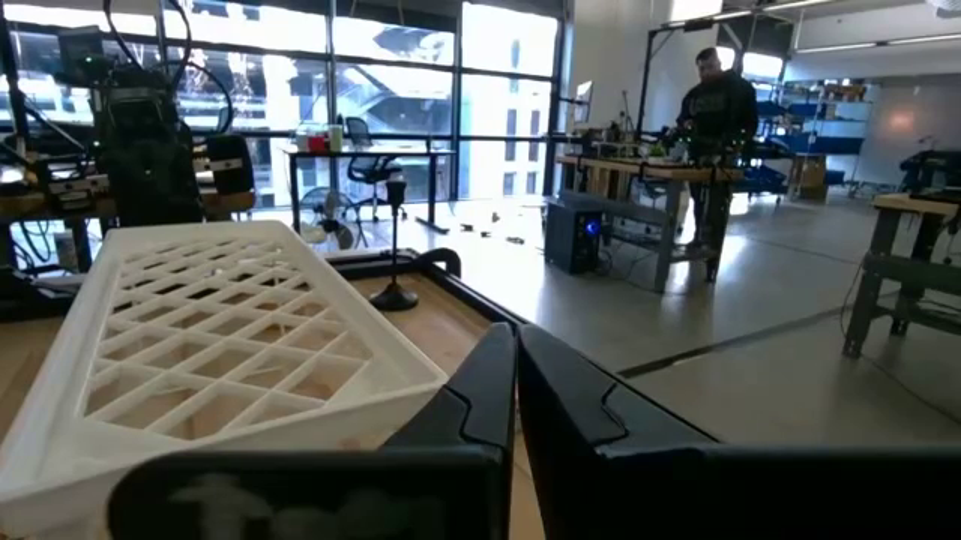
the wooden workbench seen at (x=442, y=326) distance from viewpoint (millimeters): 618
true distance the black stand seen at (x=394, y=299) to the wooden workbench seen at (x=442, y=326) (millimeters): 95
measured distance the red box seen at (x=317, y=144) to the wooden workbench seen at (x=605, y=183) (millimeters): 2528
